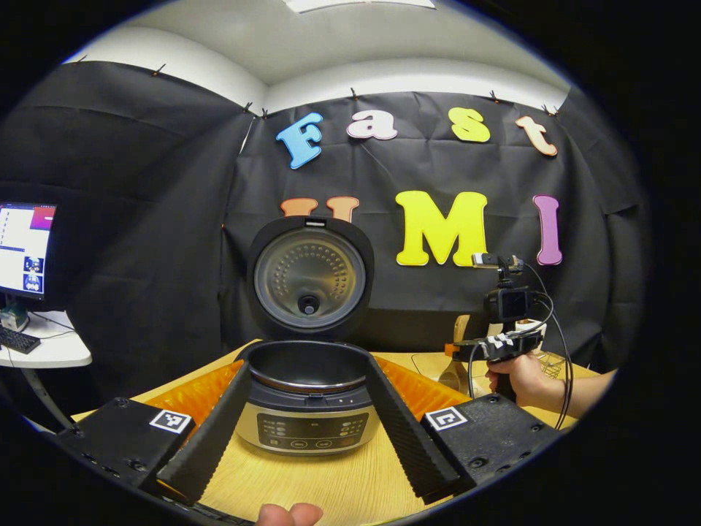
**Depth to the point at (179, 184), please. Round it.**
70 centimetres

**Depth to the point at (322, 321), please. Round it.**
39 centimetres

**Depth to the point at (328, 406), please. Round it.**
18 centimetres

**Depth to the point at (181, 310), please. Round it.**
71 centimetres

